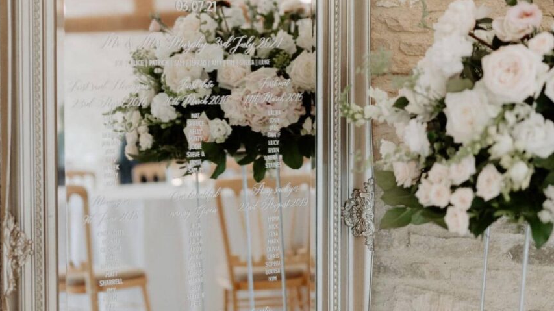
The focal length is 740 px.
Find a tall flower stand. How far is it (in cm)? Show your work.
Position in the image: (523, 267)
Edges: (484, 310), (525, 224)
Size in the image = √((525 − 484)² + (310 − 224)²) = 95 px
Real size ≈ 23.0 cm
Depth = focal length × real size / size in the image = 740 × 23.0 / 95 = 179.2 cm
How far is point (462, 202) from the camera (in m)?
1.575
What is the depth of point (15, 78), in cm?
178.3
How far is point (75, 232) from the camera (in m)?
1.800
